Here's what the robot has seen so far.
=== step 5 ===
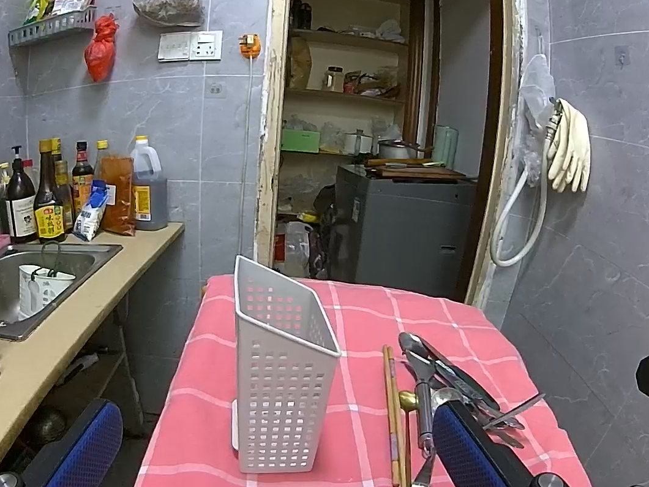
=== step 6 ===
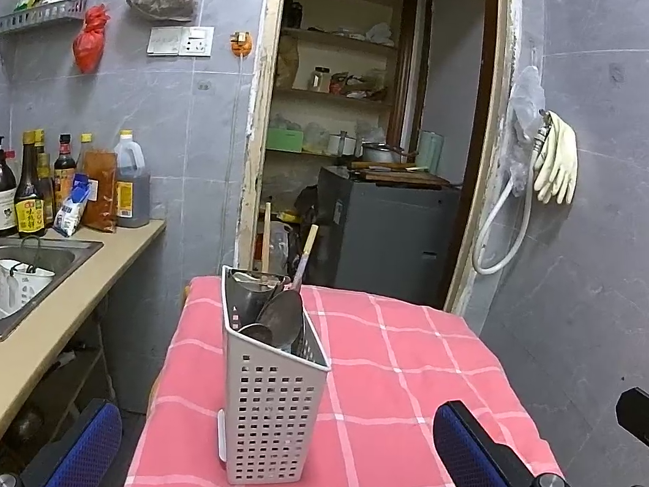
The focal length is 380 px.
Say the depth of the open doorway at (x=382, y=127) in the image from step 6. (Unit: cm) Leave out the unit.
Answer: 207.5
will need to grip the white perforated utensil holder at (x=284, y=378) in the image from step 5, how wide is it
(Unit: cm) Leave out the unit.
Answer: 7.4
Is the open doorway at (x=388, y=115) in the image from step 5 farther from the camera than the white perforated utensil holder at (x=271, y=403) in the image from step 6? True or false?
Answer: True
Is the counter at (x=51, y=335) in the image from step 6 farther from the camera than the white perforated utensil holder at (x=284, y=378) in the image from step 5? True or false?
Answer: True
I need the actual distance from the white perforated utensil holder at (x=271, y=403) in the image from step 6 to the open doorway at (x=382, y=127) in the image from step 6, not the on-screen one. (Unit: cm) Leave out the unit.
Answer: 221.1
